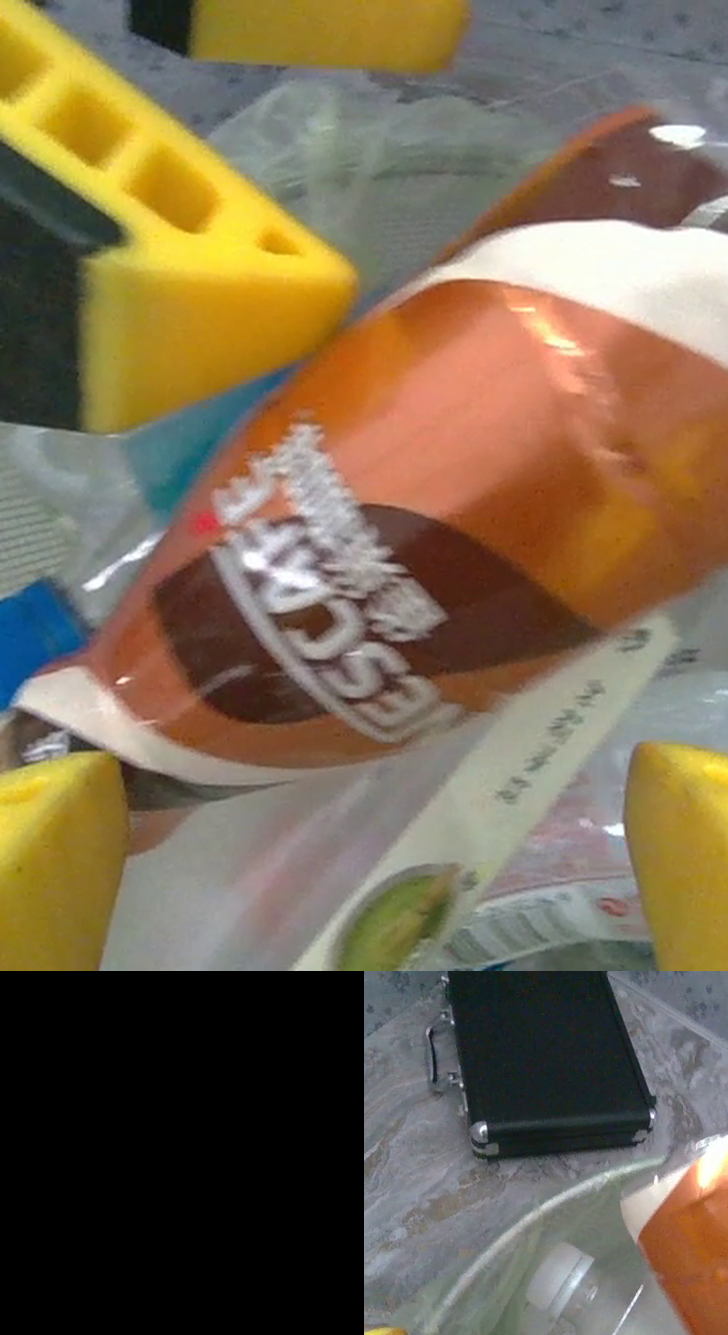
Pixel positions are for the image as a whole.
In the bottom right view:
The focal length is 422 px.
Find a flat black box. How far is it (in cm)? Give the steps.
Position in the image: (539, 1042)
Endpoints: (426, 1054), (627, 1034)
Size in pixels = sqrt((627 - 426)^2 + (1054 - 1034)^2) = 202 px
Actual size ≈ 24.7 cm
Distance = focal length * actual size / size in pixels = 422 * 24.7 / 202 = 51.6 cm
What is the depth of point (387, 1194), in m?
0.429
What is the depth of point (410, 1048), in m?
0.513
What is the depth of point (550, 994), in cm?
51.6
